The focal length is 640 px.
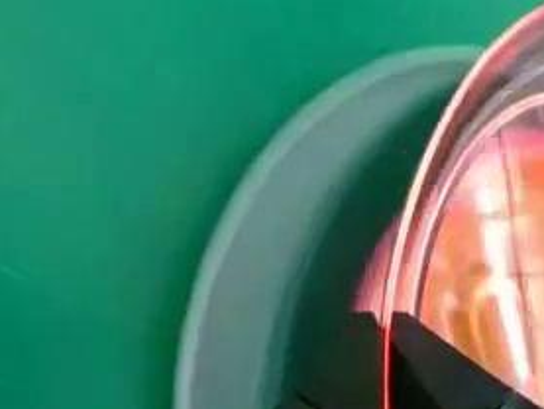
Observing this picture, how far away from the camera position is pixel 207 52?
21.6 centimetres

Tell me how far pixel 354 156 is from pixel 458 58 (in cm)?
6.8

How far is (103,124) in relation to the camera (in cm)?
19.8

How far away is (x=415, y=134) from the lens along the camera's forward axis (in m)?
0.235

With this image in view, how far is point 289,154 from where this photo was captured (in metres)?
0.215

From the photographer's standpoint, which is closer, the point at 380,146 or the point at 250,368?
the point at 250,368

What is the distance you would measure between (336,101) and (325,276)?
0.062 metres

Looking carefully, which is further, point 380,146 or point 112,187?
point 380,146

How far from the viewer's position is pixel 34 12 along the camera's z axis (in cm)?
19.3

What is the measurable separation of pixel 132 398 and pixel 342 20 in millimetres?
152

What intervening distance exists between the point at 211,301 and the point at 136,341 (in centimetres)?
2.5

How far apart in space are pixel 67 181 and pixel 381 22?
134mm

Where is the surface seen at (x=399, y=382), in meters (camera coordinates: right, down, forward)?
(0.017, 0.024, 0.084)

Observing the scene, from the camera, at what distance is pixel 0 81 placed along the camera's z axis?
0.187m

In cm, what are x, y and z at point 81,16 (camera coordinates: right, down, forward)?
(-5.7, -5.6, 19.9)

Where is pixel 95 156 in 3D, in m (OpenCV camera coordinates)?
(-0.052, -0.014, 0.196)

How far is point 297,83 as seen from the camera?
23.0 cm

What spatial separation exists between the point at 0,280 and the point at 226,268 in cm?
6.4

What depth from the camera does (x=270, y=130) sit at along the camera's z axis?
0.733 feet

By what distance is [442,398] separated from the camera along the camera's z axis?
7.1 centimetres
